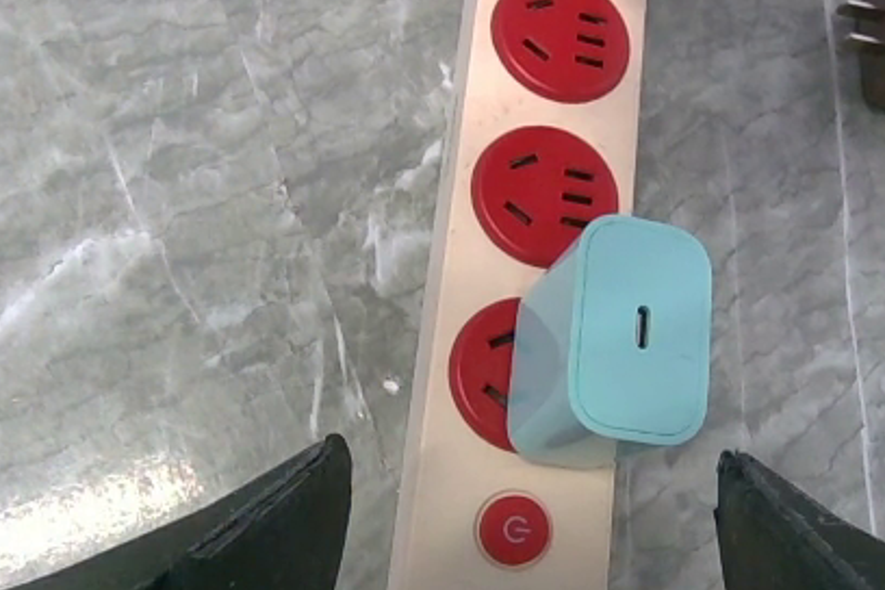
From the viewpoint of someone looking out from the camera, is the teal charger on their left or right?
right

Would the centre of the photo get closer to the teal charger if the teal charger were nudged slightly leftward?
yes

